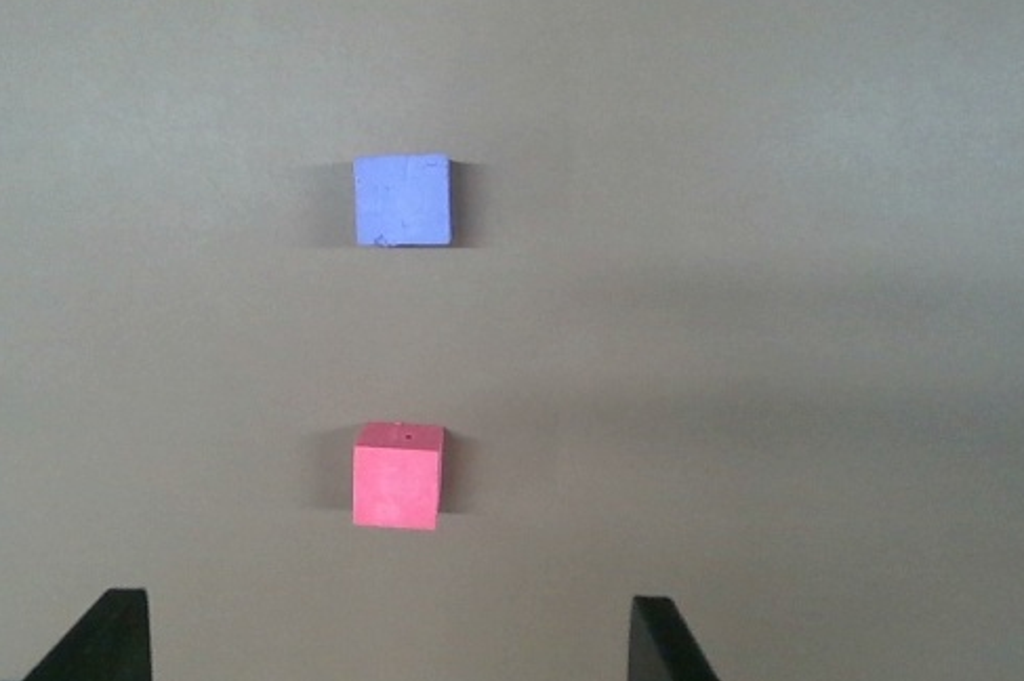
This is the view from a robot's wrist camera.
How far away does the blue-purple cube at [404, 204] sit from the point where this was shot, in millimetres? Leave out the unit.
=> 542
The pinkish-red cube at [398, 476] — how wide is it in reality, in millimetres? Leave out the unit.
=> 64
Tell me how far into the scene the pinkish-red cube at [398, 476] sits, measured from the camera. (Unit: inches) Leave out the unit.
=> 22.6
